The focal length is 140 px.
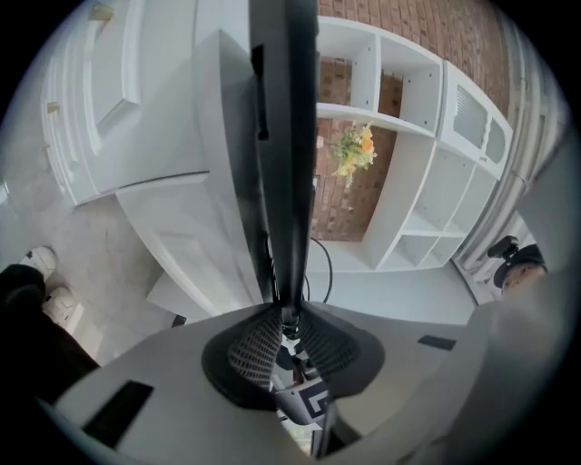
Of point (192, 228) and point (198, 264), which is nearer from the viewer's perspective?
point (192, 228)

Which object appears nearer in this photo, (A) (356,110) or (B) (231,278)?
(B) (231,278)

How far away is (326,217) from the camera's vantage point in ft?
2.746

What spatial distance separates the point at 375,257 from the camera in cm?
66.8

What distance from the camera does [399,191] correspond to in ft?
1.570

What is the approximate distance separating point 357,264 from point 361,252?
0.107 meters

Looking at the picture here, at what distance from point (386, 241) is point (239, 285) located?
0.675 metres

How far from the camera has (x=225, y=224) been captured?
10.9 cm

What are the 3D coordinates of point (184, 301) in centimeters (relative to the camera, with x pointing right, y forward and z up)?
(-49.5, 51.7, -33.5)

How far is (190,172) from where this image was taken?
0.081 metres

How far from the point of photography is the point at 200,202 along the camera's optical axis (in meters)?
0.095

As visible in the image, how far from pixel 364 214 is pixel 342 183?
0.867 feet

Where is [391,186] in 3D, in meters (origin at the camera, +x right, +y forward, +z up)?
(0.478, 0.534, 0.210)

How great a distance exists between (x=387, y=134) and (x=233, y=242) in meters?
0.803

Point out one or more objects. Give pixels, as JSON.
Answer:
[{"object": "keyboard", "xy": [283, 137]}]

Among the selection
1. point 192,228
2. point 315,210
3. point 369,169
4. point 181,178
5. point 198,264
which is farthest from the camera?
point 315,210

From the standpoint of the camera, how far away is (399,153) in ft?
1.469

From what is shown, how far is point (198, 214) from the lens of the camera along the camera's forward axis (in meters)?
0.103
